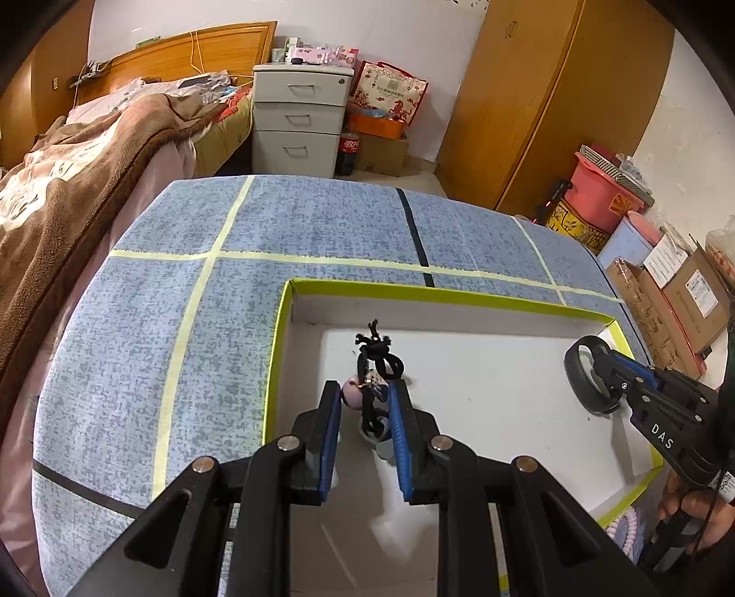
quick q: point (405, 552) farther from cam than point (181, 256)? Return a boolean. False
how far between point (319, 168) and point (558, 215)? My estimate is 1.039 meters.
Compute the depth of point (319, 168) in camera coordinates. That's 1.155 meters.
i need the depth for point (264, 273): 0.176 meters from the camera.
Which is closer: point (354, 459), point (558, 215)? Point (354, 459).
